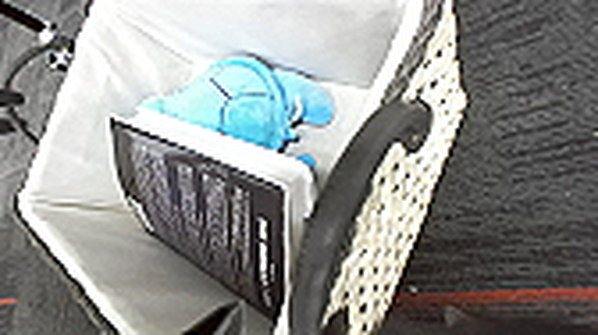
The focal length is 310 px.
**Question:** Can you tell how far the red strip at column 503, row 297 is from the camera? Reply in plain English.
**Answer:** Its depth is about 244 millimeters.

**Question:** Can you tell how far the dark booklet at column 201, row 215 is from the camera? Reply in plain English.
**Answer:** Its depth is about 275 millimeters.

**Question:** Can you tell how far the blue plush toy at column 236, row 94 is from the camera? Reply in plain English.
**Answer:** Its depth is about 308 millimeters.

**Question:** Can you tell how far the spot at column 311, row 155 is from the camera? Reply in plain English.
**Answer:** Its depth is about 334 millimeters.

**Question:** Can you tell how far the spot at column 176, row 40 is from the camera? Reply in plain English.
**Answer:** Its depth is about 399 millimeters.

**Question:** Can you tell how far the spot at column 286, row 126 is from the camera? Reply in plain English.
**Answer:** Its depth is about 318 millimeters.

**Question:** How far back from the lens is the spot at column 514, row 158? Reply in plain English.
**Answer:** I'd estimate 261 millimeters.

